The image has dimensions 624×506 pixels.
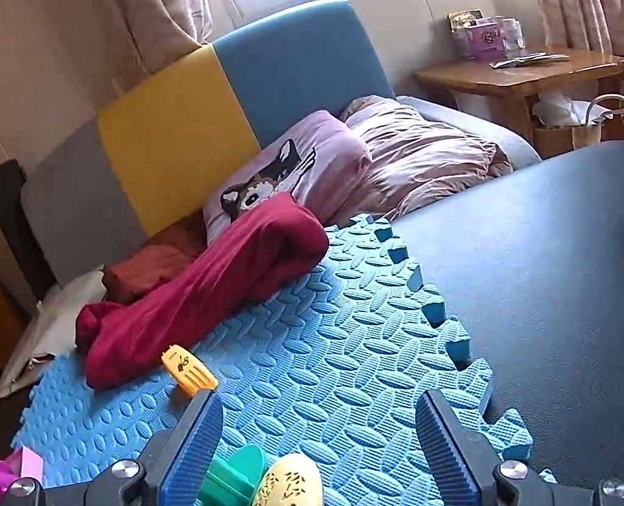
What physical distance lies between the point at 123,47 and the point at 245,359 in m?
1.053

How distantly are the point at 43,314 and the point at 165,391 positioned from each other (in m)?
0.707

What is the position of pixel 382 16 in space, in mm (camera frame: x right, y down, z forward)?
(228, -809, 1065)

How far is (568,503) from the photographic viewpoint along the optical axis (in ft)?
0.180

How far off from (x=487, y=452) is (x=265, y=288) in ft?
0.989

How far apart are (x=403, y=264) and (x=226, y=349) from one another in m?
0.184

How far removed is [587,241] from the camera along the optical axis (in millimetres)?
289

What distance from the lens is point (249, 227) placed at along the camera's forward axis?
15.06 inches

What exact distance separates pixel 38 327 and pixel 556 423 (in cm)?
97.7

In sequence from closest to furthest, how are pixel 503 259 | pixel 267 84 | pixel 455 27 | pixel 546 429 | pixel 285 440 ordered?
pixel 546 429 < pixel 285 440 < pixel 503 259 < pixel 267 84 < pixel 455 27

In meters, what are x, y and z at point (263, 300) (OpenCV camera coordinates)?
(-0.049, 0.047, 0.372)

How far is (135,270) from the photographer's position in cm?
64.0

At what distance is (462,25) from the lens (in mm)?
1057

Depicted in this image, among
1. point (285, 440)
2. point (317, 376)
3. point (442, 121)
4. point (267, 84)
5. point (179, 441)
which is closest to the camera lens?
point (179, 441)

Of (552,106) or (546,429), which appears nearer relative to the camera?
(546,429)

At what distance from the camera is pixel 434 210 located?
1.418 ft

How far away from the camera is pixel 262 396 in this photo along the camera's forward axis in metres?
0.272

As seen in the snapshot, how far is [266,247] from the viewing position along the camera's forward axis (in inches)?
13.38

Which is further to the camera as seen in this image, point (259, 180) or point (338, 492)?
point (259, 180)

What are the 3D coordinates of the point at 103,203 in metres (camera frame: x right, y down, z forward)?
(-0.575, -0.150, 0.916)

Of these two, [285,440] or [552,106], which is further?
[552,106]

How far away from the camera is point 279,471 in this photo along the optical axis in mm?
181

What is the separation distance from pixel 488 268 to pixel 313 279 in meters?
0.171
